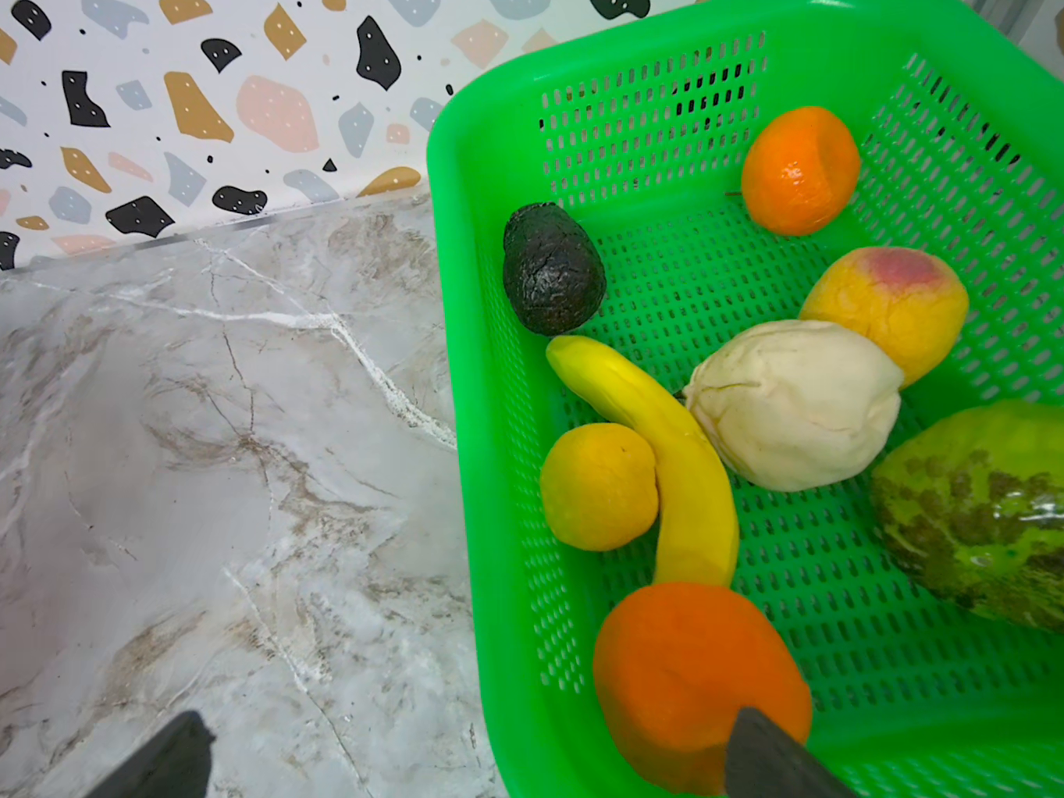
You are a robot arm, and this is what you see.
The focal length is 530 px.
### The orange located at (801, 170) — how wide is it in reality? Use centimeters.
6.0 centimeters

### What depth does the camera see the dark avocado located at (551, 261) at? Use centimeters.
27.9 centimeters

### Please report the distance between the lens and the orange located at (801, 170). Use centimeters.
28.3 centimeters

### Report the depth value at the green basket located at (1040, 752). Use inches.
7.2 inches

